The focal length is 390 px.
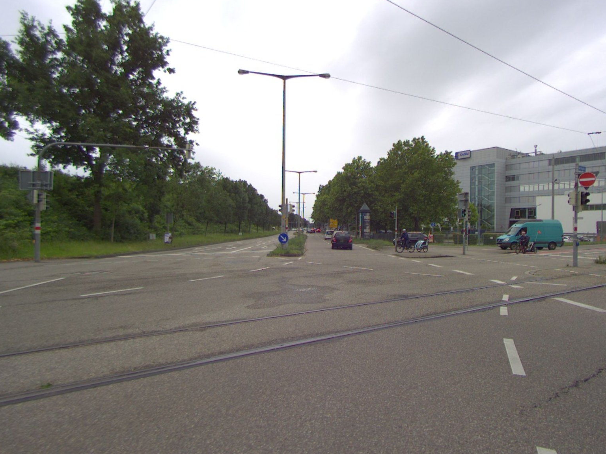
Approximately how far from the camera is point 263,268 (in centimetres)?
1316

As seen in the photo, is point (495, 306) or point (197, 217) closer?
point (495, 306)

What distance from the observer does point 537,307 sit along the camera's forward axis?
688 centimetres

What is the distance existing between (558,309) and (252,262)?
10382mm

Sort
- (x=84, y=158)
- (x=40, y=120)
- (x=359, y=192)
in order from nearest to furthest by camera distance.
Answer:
(x=40, y=120) → (x=84, y=158) → (x=359, y=192)

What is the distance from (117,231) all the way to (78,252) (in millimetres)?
17907

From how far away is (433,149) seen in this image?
58435 millimetres

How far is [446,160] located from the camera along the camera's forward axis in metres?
58.5

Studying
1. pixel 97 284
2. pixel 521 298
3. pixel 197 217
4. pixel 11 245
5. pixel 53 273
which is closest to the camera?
pixel 521 298

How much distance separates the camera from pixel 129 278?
1061 centimetres

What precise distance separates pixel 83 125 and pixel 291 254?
66.7ft

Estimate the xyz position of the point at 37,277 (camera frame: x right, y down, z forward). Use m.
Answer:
(-7.56, 1.38, 11.22)

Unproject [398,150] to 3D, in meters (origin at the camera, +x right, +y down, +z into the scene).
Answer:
(15.08, -11.67, 61.24)

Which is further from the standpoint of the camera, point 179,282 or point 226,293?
point 179,282

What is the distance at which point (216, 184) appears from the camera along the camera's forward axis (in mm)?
59482

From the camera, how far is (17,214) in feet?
73.2

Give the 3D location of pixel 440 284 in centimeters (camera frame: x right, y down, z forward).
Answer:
(343, 137, 959)

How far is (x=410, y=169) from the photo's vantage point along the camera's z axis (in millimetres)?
59430

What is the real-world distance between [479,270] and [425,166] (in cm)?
4783

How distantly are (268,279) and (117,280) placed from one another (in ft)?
13.1

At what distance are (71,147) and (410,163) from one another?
45.0 m

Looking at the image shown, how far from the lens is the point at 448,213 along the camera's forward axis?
58221 mm

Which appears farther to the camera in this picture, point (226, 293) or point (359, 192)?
point (359, 192)
